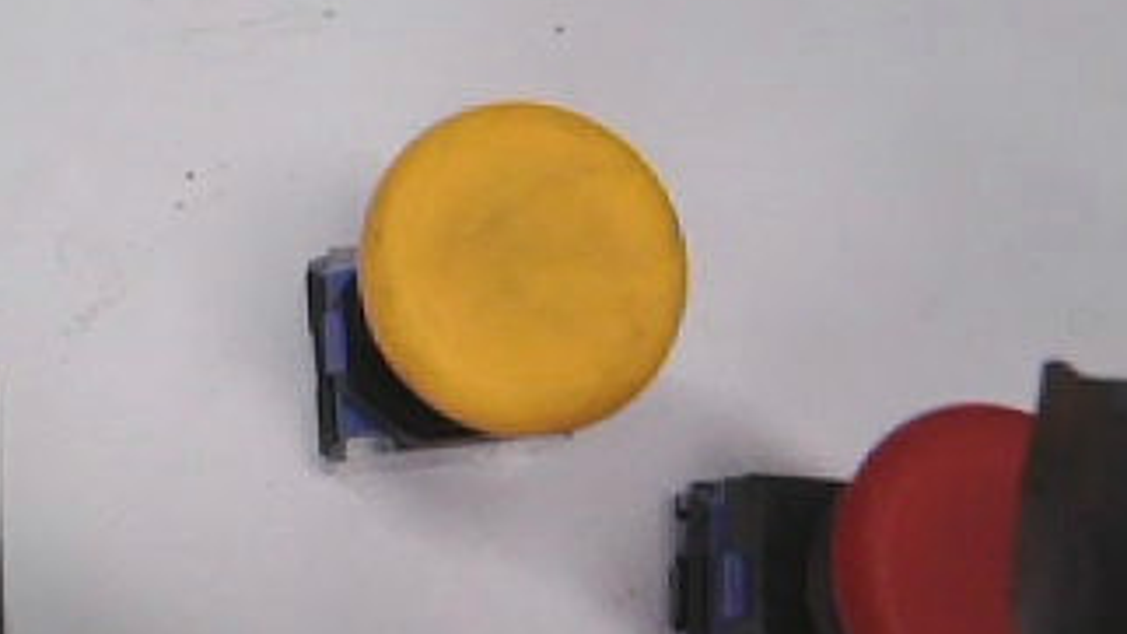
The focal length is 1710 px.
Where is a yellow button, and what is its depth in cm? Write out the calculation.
Position in the image: (523, 236)
Edges: (523, 103), (523, 432)
Size in pixels = 432 - 103 = 329 px
Actual size: about 3.8 cm
Distance from the camera = focal length * actual size / size in pixels = 1710 * 3.8 / 329 = 19.8 cm
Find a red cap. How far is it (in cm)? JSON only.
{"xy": [932, 502], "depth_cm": 19.9}
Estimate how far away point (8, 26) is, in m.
0.27
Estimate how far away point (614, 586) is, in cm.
26.2
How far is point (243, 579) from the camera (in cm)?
25.0
